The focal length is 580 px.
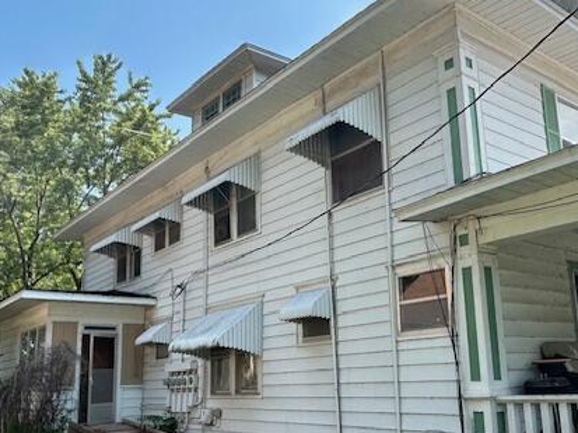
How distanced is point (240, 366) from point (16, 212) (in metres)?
16.2

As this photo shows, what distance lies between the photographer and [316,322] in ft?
27.7

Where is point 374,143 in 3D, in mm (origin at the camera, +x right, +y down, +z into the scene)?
(1206, -1015, 8083)

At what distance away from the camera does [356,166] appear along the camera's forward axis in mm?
8336

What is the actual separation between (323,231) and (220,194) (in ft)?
10.5

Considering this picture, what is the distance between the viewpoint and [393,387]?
22.9 ft

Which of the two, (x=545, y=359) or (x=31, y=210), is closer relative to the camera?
(x=545, y=359)

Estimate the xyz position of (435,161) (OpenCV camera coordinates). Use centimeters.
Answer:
(182, -67, 703)

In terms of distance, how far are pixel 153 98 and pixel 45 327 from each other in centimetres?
1500

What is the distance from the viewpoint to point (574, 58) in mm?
8460

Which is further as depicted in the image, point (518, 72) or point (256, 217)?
point (256, 217)

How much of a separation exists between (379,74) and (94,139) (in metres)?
17.9

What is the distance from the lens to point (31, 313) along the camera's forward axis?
14.5m

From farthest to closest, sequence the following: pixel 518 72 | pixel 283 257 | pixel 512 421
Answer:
1. pixel 283 257
2. pixel 518 72
3. pixel 512 421

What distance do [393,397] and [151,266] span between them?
27.8 feet

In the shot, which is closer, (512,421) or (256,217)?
(512,421)

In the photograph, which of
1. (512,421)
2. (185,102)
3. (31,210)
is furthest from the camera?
(31,210)

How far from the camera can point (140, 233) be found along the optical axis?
46.0 ft

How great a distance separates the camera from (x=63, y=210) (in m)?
23.5

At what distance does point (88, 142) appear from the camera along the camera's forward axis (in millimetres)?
23460

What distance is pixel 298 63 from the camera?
854cm

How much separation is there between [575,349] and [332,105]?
486 centimetres

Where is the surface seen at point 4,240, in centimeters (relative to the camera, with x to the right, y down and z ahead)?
(-1087, 97, 2331)
